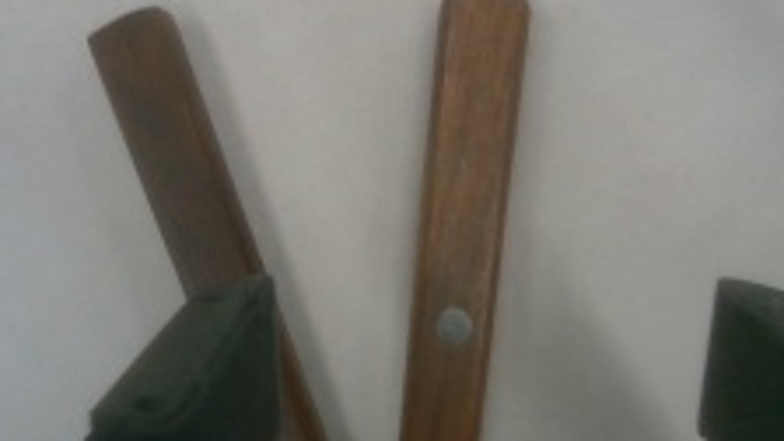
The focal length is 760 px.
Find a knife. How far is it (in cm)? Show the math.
Pixel: (481, 15)
Edges: (411, 339), (487, 347)
Size in the image = √((487 − 411)² + (347 − 339)²) = 76 px
True size ≈ 1.3 cm
Distance = focal length × true size ÷ size in the image = 760 × 1.3 ÷ 76 = 13.0 cm
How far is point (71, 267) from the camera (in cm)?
14.9
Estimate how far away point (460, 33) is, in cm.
13.5
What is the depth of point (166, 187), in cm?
13.9
